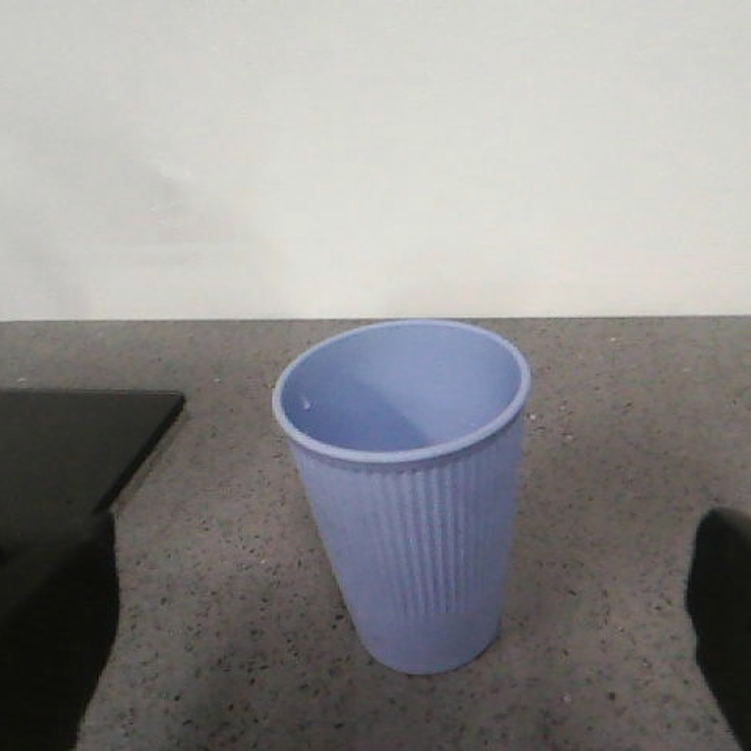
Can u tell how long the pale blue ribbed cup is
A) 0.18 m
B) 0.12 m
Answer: B
